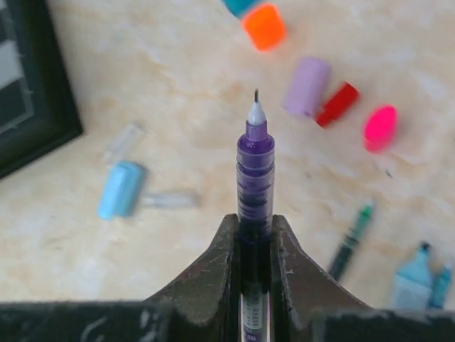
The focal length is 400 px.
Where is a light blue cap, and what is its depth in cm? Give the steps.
Position in the image: (128, 172)
Endpoints: (112, 218), (132, 162)
Span in the image = √((132 − 112)² + (218 − 162)²) = 59 px
Real span ≈ 4.4 cm
Distance from the camera = focal length × real span ÷ span in the image = 400 × 4.4 ÷ 59 = 29.8 cm
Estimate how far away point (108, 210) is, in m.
0.30
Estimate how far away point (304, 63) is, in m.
0.28
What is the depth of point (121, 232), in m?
0.31
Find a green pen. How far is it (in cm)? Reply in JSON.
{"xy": [350, 242], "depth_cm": 26.1}
